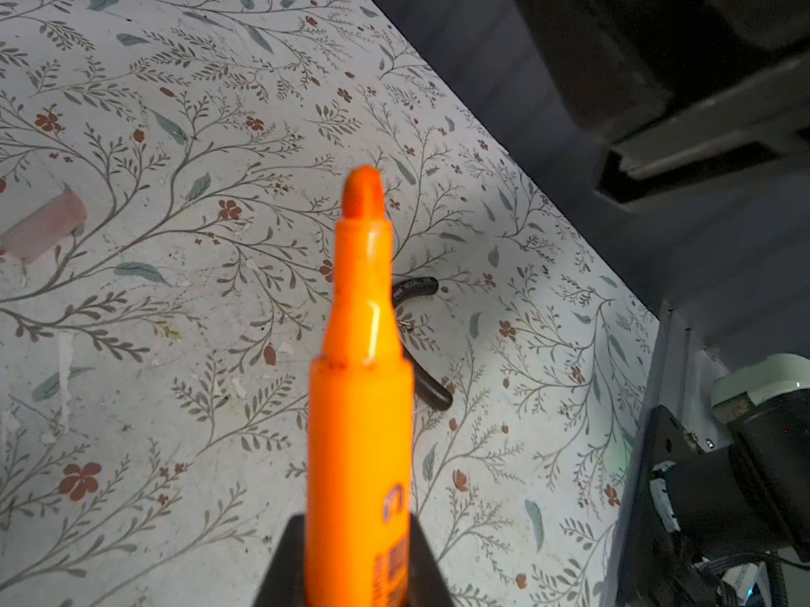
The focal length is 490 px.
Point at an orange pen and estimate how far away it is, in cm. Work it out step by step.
Location: (356, 526)
Endpoints: (308, 431), (411, 434)
Apparent size = √((411 − 308)² + (434 − 431)²) = 103 px
True size ≈ 1.4 cm
Distance from the camera = focal length × true size / apparent size = 490 × 1.4 / 103 = 6.7 cm
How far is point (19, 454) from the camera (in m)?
0.182
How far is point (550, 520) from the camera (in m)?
0.306
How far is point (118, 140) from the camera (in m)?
0.287
